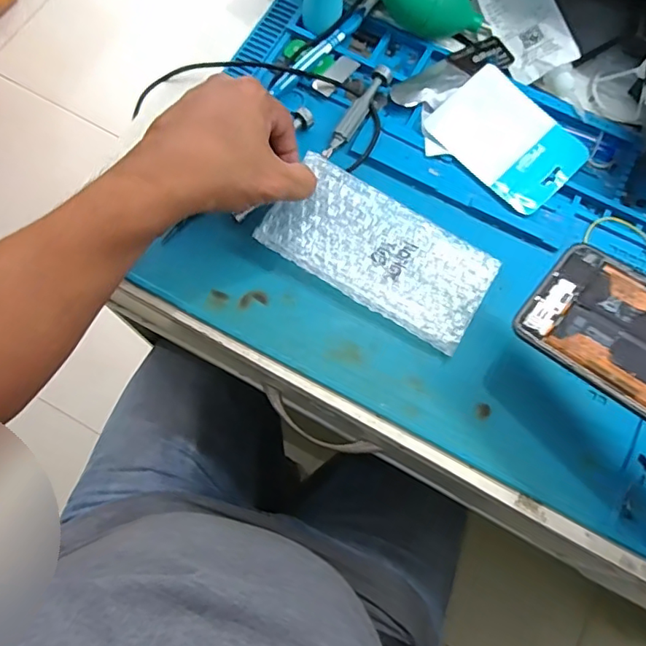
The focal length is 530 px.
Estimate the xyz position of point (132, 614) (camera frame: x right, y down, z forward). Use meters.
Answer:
(-0.110, 0.167, 0.305)

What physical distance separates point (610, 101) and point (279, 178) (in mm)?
331

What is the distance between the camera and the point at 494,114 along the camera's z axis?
17.89 inches

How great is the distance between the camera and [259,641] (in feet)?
1.041

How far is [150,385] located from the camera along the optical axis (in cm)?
60.8

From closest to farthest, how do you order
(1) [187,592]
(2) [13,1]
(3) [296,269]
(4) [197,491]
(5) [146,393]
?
(1) [187,592]
(3) [296,269]
(4) [197,491]
(5) [146,393]
(2) [13,1]

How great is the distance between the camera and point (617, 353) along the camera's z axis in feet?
1.073

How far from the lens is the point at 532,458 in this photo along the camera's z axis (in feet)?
1.258

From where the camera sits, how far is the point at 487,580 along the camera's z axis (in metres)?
1.127

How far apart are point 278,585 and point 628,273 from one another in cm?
30.5

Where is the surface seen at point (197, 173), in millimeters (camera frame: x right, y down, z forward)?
(-77, -92, 324)

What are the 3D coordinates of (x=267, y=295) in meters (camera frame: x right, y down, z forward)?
(-0.043, -0.021, 0.413)

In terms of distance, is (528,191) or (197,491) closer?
(528,191)

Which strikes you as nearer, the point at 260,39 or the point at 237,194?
the point at 237,194

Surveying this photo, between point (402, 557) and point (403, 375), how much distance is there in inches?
10.33

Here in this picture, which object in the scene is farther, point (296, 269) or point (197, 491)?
point (197, 491)

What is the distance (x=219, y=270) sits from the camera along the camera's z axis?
1.358 feet

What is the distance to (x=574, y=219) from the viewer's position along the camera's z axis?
1.438 ft

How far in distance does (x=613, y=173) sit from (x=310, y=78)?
275 millimetres

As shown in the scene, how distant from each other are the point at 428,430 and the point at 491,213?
0.182 metres

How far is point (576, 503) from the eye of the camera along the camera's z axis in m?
0.375

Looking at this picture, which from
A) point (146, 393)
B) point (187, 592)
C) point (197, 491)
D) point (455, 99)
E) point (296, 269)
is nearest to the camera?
point (187, 592)

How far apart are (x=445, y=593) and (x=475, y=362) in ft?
1.063
